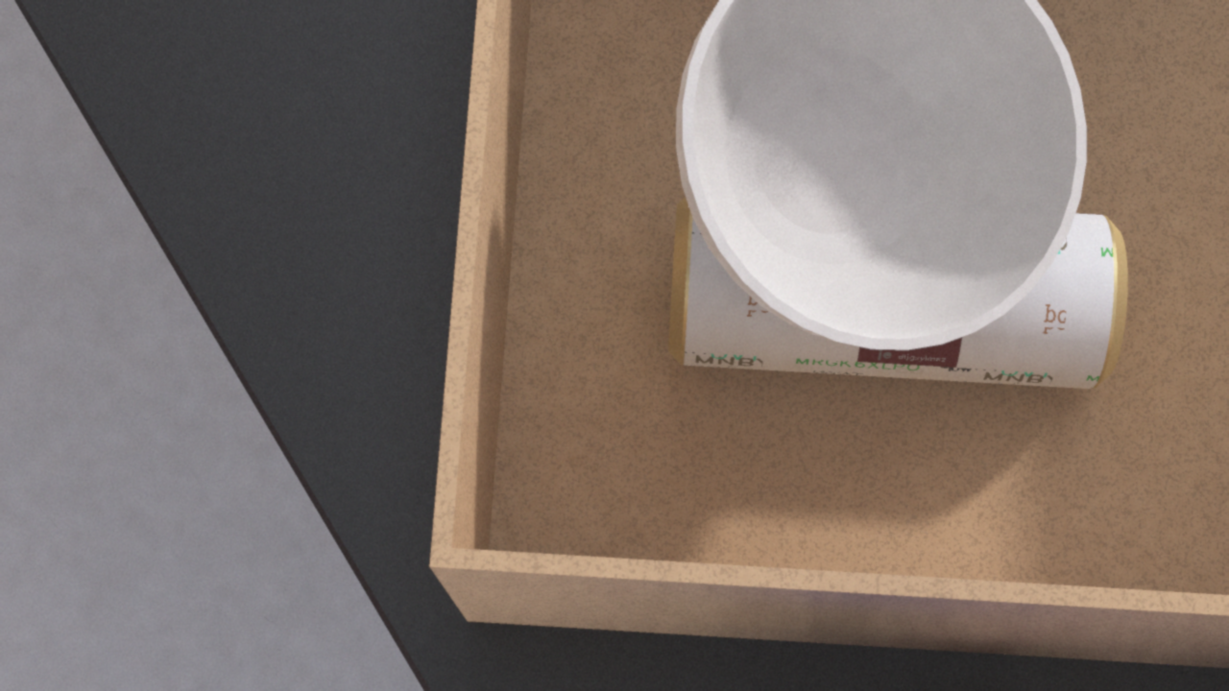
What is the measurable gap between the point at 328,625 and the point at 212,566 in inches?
3.83

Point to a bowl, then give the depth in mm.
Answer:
(881,159), 613 mm

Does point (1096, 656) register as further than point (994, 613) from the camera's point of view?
Yes

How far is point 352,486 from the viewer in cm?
65.4

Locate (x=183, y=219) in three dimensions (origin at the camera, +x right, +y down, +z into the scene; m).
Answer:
(-0.140, -0.041, 0.676)

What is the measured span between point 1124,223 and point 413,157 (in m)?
0.231

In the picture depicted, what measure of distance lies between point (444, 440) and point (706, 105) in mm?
127

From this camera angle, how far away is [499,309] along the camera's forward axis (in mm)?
634

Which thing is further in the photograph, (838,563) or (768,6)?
(838,563)

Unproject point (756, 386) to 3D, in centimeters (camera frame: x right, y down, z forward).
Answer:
(4.5, 1.3, 65.7)

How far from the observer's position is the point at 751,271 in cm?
58.3

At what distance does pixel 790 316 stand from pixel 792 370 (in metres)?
0.083

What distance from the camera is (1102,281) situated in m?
0.609

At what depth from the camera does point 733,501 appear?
64.8 cm

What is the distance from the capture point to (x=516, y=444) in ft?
2.143

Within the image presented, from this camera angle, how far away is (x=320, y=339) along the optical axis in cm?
66.5

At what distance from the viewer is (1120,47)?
683 millimetres

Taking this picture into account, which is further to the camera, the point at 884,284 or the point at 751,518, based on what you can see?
the point at 751,518
